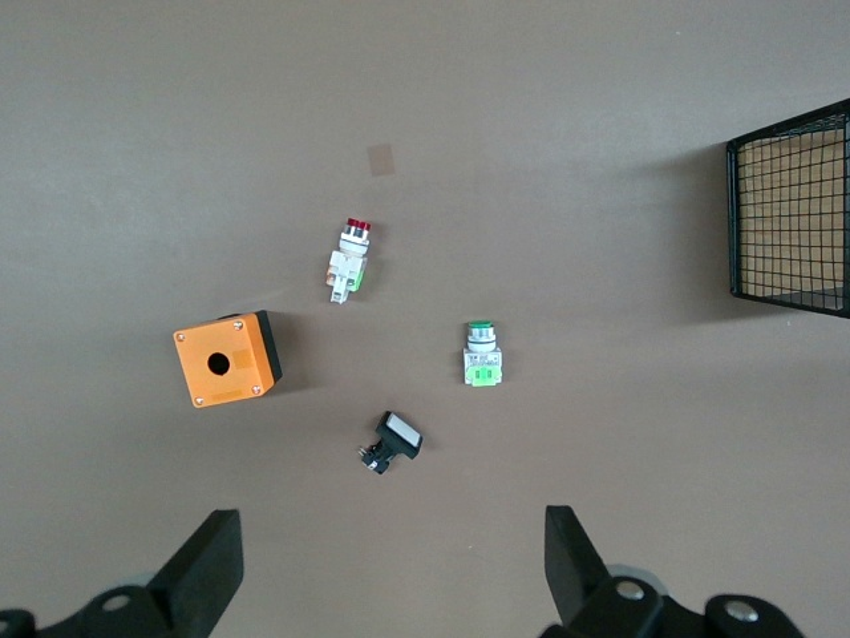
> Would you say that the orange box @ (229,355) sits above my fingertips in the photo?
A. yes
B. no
A
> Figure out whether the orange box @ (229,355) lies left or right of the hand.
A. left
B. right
A
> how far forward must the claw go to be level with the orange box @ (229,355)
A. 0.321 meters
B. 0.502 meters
A
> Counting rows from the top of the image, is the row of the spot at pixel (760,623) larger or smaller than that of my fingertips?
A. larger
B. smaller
A
